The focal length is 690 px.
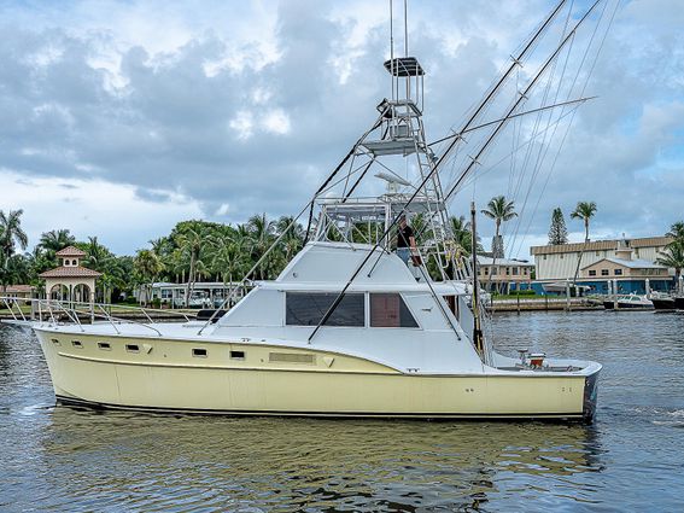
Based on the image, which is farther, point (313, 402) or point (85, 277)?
point (85, 277)

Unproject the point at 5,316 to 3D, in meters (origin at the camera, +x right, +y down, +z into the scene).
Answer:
(-28.57, 5.12, 58.68)

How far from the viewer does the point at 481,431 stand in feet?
40.3

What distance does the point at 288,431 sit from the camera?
12.3 m

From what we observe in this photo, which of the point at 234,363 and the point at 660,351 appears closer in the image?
the point at 234,363

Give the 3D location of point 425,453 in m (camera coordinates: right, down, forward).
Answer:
(1.33, 3.15, 11.09)

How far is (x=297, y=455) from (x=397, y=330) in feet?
10.6

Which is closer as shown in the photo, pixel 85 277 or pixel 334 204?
pixel 334 204

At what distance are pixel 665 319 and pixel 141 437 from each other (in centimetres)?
5169

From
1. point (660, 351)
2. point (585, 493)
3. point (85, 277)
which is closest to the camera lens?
point (585, 493)

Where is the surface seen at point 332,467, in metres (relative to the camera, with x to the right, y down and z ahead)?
(-0.14, 3.17, 10.41)

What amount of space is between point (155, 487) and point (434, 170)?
22.9 feet

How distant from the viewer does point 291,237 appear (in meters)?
69.7

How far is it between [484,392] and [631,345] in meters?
21.7

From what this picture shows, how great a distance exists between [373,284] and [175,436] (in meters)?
4.52

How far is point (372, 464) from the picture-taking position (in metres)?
10.6

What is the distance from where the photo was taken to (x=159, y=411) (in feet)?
43.7

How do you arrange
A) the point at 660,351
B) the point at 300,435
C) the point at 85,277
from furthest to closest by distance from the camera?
the point at 85,277
the point at 660,351
the point at 300,435

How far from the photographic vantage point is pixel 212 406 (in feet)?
42.9

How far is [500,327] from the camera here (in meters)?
46.0

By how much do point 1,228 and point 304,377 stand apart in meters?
65.7

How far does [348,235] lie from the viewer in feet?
47.5

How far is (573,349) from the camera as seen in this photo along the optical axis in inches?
1207
